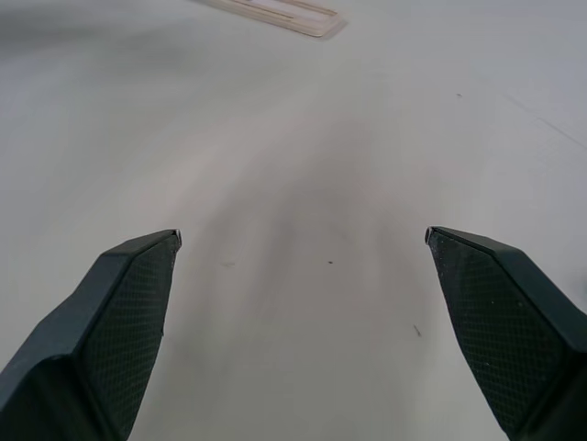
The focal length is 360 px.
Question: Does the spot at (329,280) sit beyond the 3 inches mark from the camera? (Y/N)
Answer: Y

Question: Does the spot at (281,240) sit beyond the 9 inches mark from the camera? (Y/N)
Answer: N

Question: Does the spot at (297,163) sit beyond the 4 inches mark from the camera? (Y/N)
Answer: Y

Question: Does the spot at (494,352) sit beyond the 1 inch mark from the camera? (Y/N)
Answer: Y

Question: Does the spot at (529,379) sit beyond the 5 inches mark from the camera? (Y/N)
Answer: N

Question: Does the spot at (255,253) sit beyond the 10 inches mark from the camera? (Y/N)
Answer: N

